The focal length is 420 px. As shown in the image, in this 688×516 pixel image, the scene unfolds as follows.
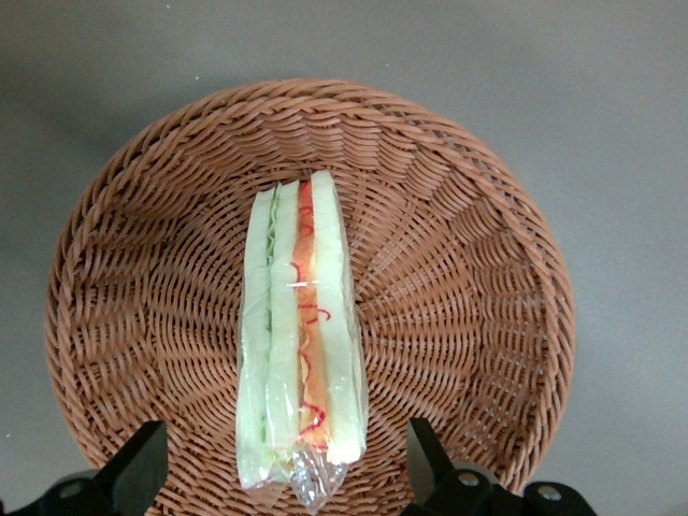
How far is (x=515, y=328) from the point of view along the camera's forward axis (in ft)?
0.802

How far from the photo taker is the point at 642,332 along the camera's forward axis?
0.281 metres

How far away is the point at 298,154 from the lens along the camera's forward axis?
243mm

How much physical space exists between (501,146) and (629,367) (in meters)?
0.177

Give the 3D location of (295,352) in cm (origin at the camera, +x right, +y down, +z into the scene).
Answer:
(-2.2, 3.7, 17.3)

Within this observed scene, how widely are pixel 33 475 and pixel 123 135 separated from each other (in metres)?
0.257

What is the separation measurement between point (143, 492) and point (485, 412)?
20.5 cm

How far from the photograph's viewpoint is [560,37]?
24.7cm

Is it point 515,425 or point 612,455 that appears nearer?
point 515,425

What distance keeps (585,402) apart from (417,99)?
23.7 cm

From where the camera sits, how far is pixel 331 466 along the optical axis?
6.52 inches

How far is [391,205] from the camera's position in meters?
0.252

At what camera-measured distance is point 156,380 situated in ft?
0.910

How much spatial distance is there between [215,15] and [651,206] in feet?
0.972

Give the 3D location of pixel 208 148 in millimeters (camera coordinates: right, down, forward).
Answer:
(-75, -61, 223)

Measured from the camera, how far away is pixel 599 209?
0.873 feet

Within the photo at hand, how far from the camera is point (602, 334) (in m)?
0.282

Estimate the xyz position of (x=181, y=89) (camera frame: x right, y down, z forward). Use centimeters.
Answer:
(-10.2, -10.7, 25.5)

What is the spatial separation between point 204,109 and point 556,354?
22.0 centimetres

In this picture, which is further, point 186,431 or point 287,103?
point 186,431

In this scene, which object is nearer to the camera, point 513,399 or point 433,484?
point 433,484

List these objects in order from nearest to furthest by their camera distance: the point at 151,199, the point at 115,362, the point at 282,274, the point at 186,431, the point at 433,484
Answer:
the point at 433,484 → the point at 282,274 → the point at 151,199 → the point at 115,362 → the point at 186,431

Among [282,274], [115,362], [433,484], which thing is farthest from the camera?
[115,362]
